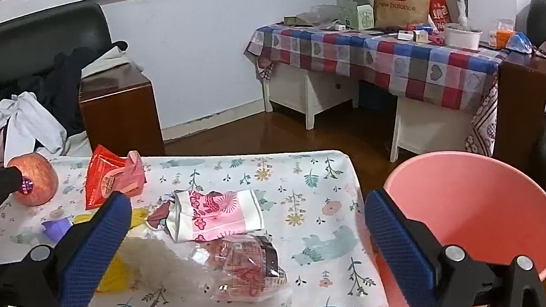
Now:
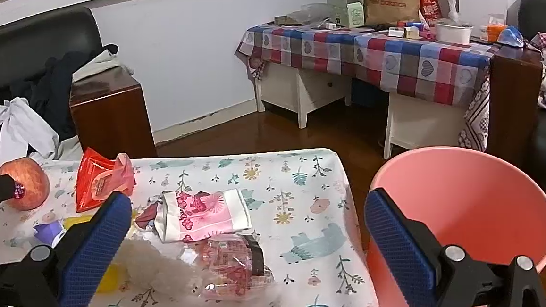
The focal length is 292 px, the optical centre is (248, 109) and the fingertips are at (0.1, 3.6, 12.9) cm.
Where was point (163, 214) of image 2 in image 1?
[175, 214]
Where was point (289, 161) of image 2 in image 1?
[301, 163]
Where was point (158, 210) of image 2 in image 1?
[171, 209]
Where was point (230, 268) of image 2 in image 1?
[243, 269]
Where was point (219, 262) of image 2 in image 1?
[233, 263]
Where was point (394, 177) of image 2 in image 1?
[403, 181]
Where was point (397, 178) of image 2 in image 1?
[406, 182]
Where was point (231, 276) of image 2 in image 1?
[244, 277]
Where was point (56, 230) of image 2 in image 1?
[65, 227]
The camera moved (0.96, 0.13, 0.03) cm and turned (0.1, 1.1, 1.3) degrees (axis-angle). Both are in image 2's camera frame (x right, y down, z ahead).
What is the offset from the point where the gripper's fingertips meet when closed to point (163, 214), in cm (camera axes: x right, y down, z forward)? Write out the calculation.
Match in image 1: (175, 214)
Lens distortion: small
With the camera's turn undone = (175, 214) rotated by (-0.1, -1.1, -1.3) degrees = (171, 217)
Shift in x = 171 − 163 = 8 px, too small to triangulate
Estimated depth ≈ 26.7 cm
Right of the camera ≈ -8.4 cm
Down from the camera ≈ 10.5 cm
Offset = (right, down, depth) − fingertips = (-8.4, 10.5, 26.7) − (0.1, 3.6, 12.9) = (-8.5, 6.9, 13.8) cm
If I closed now, would that point be between the fingertips? no
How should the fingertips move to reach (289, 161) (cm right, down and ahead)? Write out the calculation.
Match in image 1: (301, 163)
Lens distortion: small
With the camera's turn undone = (301, 163) rotated by (-0.1, -1.1, -1.3) degrees = (296, 162)
Shift in x = 296 − 289 = 7 px, too small to triangulate
Estimated depth ≈ 37.6 cm
Right of the camera ≈ 5.4 cm
Down from the camera ≈ 6.9 cm
Offset = (right, down, depth) − fingertips = (5.4, 6.9, 37.6) − (0.1, 3.6, 12.9) = (5.3, 3.3, 24.7) cm
If I closed now, would that point be between the fingertips? no
